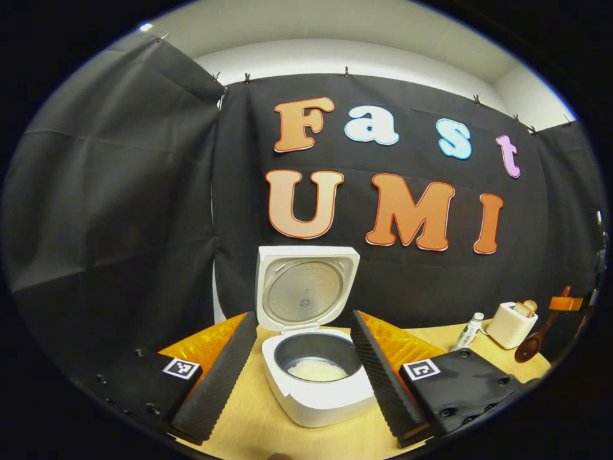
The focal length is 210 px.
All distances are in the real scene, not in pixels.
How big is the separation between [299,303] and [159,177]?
693mm

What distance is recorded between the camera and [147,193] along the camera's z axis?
0.552 m

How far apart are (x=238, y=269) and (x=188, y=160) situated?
2.083 feet

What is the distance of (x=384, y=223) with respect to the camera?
77.2 cm

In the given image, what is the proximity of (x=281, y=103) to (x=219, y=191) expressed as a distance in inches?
23.58

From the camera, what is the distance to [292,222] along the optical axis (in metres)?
0.866

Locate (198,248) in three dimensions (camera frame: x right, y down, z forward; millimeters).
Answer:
(-492, 94, 842)

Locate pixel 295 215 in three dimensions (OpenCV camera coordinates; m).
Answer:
(-0.047, -0.069, 0.860)

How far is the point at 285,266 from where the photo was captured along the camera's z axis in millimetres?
411

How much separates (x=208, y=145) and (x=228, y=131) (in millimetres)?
135

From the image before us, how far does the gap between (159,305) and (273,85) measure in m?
1.326

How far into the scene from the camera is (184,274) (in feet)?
2.417

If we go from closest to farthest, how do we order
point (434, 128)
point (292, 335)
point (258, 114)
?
point (292, 335)
point (434, 128)
point (258, 114)

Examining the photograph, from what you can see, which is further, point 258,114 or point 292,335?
point 258,114

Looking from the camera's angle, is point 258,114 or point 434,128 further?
point 258,114

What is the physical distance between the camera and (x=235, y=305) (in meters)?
0.946

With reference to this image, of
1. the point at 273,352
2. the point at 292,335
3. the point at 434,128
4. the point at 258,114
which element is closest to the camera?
the point at 273,352

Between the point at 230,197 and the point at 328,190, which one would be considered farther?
the point at 230,197

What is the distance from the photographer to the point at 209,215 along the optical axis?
91.9cm

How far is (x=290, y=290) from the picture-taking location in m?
0.433

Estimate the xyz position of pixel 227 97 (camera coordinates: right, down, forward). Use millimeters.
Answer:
(-459, -887, 892)

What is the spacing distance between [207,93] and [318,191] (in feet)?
2.853

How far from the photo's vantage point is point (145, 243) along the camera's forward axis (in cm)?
55.2
